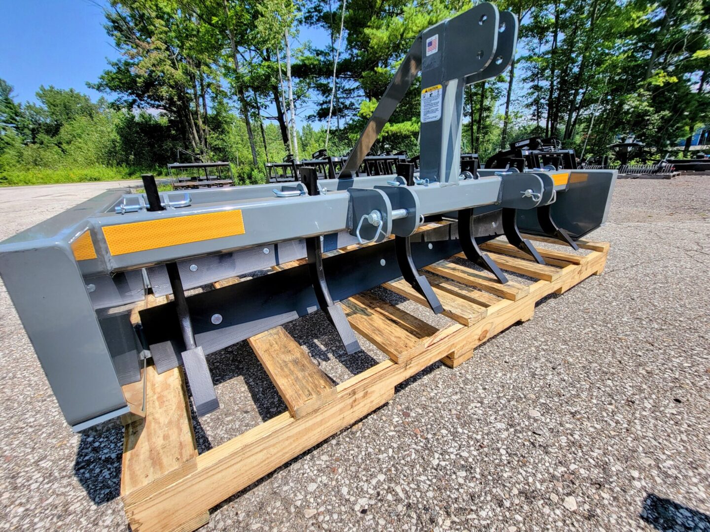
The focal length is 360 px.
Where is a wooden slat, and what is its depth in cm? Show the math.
Position in the image: (479, 280)
Endpoints: (425, 267), (527, 294)
Size in the image = sqrt((527 - 425)^2 + (294 - 267)^2) = 106 px
True size: about 45.0 cm
Depth = focal length * true size / size in the image = 360 * 45.0 / 106 = 152.8 cm
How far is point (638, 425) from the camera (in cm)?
113.4
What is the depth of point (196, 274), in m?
1.49
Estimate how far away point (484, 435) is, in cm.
113.2
